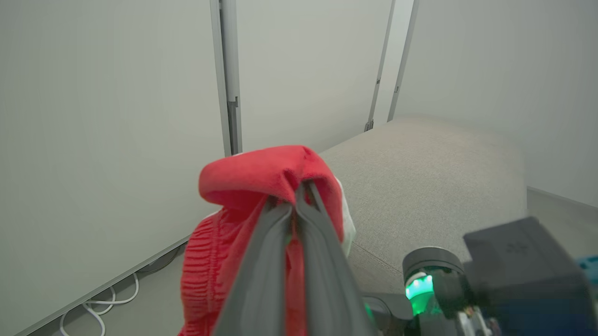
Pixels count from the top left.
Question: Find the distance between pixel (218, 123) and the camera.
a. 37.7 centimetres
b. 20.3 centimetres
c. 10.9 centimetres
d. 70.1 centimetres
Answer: d

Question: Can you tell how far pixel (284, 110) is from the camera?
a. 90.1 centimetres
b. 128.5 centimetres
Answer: a

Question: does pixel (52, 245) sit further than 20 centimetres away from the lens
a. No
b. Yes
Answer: b

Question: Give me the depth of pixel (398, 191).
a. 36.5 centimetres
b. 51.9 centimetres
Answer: b

